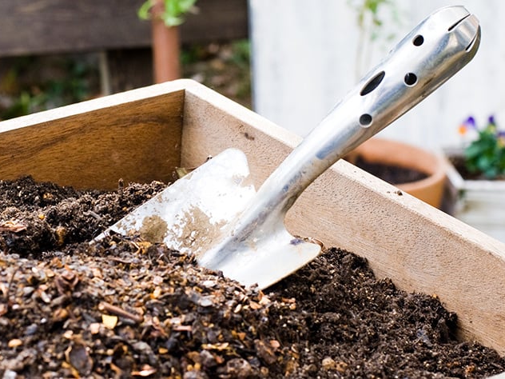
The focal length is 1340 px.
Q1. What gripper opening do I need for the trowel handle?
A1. 30 millimeters

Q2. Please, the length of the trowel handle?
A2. 187 millimeters

